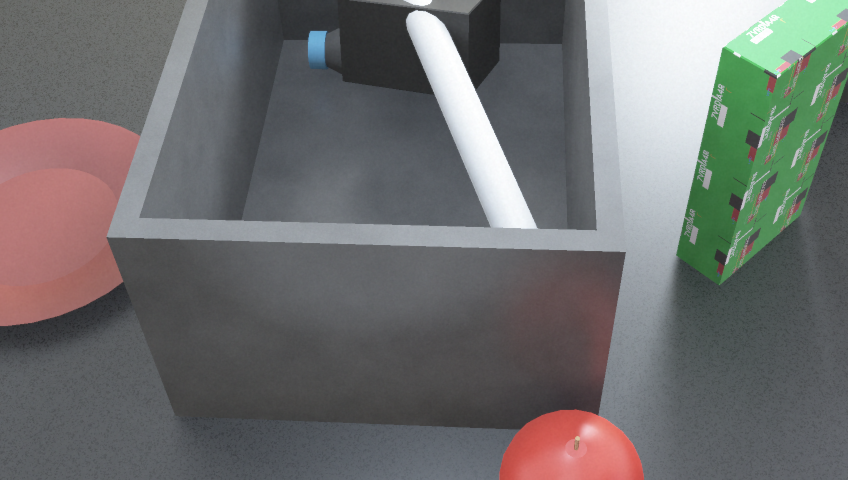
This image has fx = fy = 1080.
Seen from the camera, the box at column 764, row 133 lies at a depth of 62.5 centimeters.
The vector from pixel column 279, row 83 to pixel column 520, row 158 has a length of 21.0 centimeters.
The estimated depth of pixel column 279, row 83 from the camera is 87.4 centimeters.
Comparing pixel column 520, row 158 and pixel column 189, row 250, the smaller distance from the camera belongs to pixel column 189, row 250.
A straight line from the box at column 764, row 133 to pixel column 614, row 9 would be 33.4 centimeters long.
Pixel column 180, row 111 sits 62.2 centimeters from the camera.
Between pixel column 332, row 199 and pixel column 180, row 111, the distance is 18.7 centimeters.
